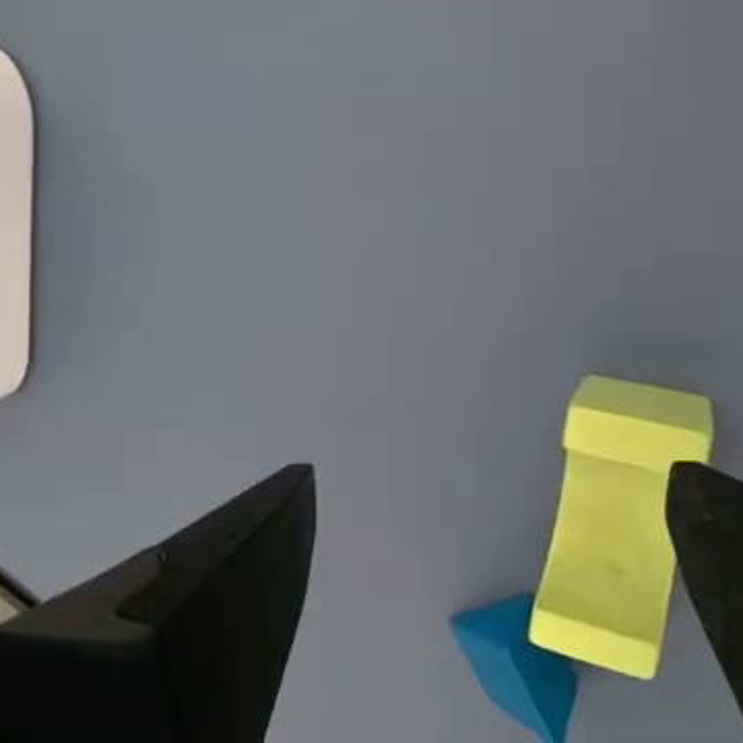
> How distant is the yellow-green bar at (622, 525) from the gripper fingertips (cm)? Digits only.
6.6
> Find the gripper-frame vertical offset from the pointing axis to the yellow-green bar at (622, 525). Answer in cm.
down 3.5
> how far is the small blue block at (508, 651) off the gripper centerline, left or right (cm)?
right 1.2
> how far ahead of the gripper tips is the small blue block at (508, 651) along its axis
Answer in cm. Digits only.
4.2
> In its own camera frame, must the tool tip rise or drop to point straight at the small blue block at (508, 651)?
down
